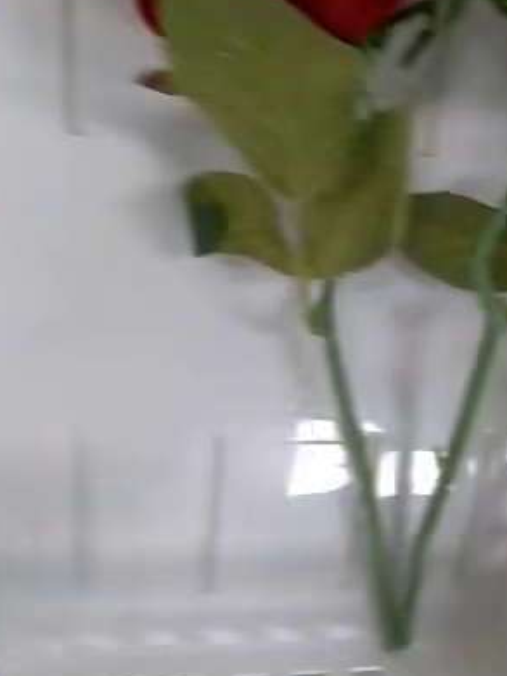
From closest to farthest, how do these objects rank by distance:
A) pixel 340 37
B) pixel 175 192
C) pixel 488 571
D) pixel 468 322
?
pixel 340 37
pixel 175 192
pixel 468 322
pixel 488 571

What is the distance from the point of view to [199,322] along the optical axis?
23.1 centimetres

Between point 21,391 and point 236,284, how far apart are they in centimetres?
8.3

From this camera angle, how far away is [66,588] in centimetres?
26.9

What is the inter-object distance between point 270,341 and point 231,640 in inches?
5.45

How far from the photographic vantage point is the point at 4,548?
0.259 m

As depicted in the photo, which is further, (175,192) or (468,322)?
(468,322)

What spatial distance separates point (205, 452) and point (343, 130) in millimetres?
133

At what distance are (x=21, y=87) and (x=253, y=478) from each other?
0.515 ft

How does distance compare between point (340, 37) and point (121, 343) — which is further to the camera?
point (121, 343)

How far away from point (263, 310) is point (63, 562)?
12.7cm

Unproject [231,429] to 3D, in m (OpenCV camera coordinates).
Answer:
(-0.008, 0.033, 0.249)

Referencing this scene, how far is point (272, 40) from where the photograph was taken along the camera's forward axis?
144 millimetres

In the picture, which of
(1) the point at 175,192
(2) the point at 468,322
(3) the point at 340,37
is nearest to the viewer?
(3) the point at 340,37

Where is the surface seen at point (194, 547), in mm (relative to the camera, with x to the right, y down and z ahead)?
(-23, 82, 268)

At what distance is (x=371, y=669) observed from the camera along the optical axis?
0.967ft

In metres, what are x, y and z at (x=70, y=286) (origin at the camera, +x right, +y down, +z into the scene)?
(-0.060, -0.017, 0.220)

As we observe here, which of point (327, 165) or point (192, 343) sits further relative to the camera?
point (192, 343)

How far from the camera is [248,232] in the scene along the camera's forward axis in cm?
19.5

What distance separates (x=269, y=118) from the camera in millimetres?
162

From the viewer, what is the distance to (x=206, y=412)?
0.804 feet

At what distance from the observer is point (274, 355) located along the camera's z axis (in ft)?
0.786

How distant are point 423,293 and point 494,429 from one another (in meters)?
0.068
